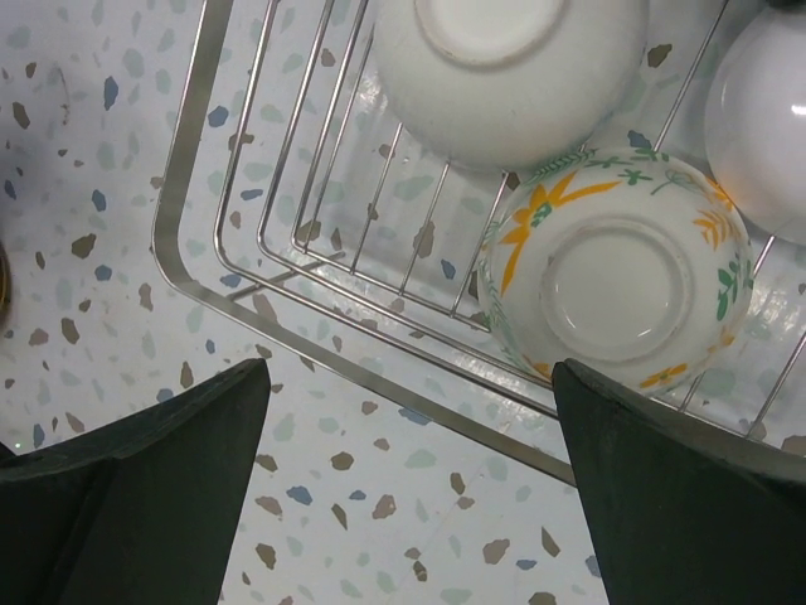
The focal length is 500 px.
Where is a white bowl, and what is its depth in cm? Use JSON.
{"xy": [505, 82], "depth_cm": 18.1}
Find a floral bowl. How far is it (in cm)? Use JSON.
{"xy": [617, 265], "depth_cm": 18.5}
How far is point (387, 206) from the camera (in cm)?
28.8
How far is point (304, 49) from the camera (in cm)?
29.1
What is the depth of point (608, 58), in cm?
18.3
